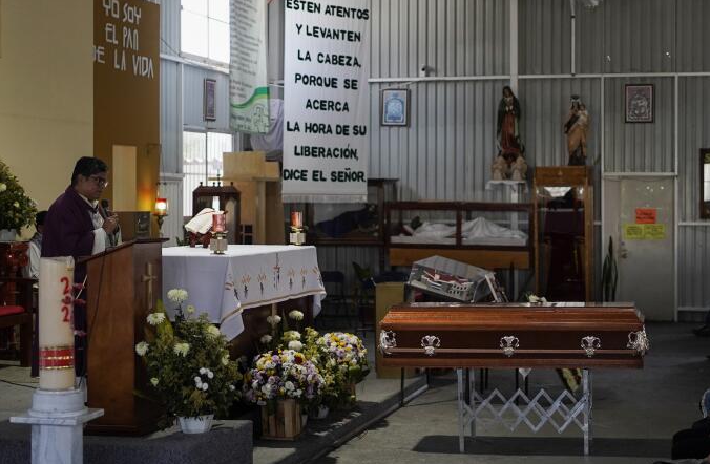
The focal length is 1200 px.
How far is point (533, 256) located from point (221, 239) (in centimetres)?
875

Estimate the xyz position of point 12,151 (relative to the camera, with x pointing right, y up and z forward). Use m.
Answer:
(-2.90, 0.68, 10.29)

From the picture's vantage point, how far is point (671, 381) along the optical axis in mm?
11105

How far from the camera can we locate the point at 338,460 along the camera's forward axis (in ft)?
24.9

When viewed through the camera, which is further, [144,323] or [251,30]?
[251,30]

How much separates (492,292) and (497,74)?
782cm

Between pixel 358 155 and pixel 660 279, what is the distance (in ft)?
26.2

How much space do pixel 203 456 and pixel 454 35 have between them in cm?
1261

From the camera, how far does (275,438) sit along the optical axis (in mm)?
7665

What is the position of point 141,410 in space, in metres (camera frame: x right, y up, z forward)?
(-1.12, -0.94, 6.35)

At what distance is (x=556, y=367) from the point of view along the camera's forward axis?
7.79 meters

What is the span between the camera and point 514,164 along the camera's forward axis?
55.8ft

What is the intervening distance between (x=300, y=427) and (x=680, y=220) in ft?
34.1

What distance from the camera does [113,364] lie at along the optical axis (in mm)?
6398

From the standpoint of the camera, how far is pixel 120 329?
6395 mm

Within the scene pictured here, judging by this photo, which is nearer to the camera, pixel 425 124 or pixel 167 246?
pixel 167 246

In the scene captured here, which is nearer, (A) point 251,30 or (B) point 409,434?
(B) point 409,434

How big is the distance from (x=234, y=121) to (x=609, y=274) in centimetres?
816

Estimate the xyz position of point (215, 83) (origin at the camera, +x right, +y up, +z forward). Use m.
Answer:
(-1.91, 2.05, 16.59)

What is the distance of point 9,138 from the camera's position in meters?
10.3

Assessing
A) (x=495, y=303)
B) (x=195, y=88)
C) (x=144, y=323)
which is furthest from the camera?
(x=195, y=88)

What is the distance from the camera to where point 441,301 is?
1001 cm

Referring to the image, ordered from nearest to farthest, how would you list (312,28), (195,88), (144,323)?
1. (144,323)
2. (312,28)
3. (195,88)
